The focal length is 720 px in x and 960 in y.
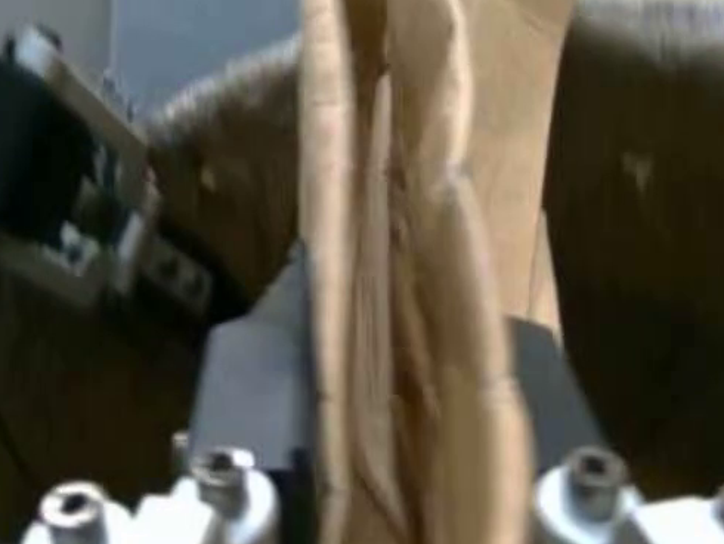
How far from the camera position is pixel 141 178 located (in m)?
0.197

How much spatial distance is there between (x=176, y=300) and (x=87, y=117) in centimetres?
4.9

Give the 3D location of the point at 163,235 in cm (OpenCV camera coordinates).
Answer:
(-5.8, -0.8, 21.1)

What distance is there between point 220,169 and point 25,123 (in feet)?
0.201

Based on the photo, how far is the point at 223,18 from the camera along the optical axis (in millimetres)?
1813

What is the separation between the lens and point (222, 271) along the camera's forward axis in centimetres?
22.2

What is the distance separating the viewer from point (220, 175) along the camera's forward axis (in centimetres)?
21.3

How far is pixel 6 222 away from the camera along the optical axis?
0.163m

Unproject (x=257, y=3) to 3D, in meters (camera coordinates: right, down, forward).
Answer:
(-0.257, -0.491, 1.802)

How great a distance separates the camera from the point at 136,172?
0.196 metres

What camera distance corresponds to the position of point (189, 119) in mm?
207

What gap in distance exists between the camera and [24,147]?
16.2cm

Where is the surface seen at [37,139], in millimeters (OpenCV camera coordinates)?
(-75, -23, 165)

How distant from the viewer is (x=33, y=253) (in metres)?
0.174
